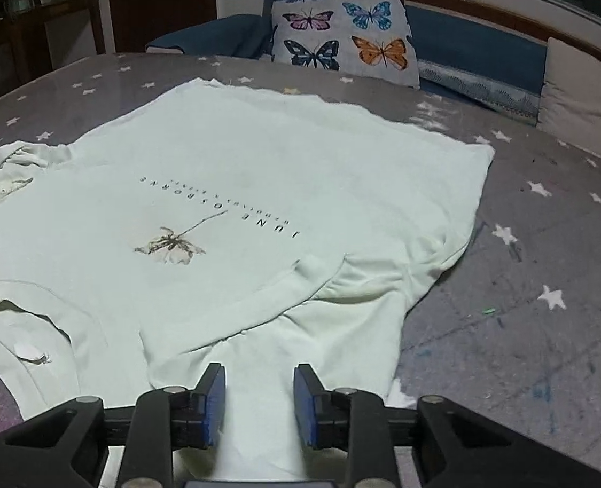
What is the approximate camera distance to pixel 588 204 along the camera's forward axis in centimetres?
35.4

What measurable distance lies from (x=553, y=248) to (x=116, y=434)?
330mm

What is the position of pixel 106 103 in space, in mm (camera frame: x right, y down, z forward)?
(-254, -194, 466)

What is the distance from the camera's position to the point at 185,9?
210.0 centimetres

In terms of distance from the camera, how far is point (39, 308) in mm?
196

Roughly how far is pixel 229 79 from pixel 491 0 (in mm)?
2153

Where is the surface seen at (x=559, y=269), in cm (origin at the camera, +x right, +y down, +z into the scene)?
(20.4, 1.5, 26.4)

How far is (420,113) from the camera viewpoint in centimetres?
47.2

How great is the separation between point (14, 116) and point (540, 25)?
226.5 centimetres

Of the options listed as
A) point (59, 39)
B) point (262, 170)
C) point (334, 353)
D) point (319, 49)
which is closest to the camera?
point (334, 353)

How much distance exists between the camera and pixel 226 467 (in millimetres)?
138

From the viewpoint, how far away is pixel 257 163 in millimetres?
340

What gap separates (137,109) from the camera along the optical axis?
0.42 metres

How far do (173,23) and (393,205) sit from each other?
8.165ft

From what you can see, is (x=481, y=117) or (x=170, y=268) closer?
(x=170, y=268)

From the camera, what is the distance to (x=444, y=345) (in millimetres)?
206

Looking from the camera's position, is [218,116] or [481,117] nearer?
[218,116]

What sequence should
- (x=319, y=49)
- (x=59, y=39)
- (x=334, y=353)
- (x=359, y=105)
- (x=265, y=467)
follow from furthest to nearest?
(x=59, y=39), (x=319, y=49), (x=359, y=105), (x=334, y=353), (x=265, y=467)

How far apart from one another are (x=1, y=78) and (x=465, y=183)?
4640 millimetres

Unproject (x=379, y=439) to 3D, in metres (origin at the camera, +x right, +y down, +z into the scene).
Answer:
(0.017, 0.039, 0.073)

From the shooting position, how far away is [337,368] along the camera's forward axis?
0.18 meters

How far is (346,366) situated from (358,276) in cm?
5.9

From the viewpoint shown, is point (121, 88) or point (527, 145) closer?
point (527, 145)
